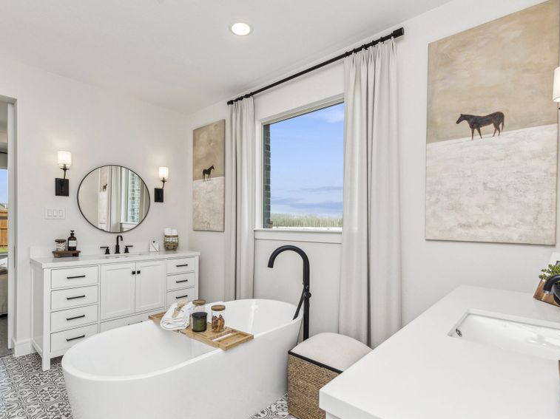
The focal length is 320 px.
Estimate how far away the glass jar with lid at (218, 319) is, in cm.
196.7
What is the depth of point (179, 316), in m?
1.996
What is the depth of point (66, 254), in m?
2.943
